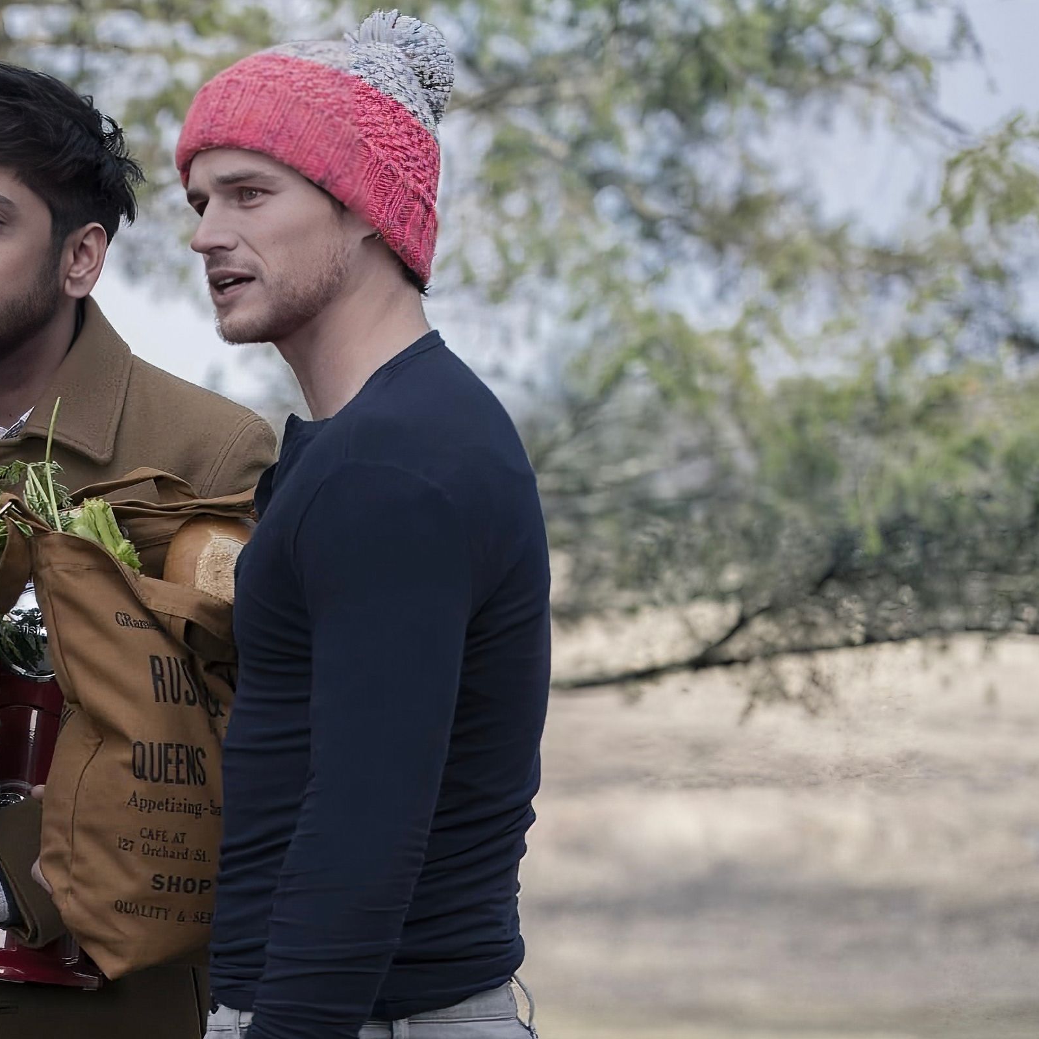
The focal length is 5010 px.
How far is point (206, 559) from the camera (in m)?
3.717
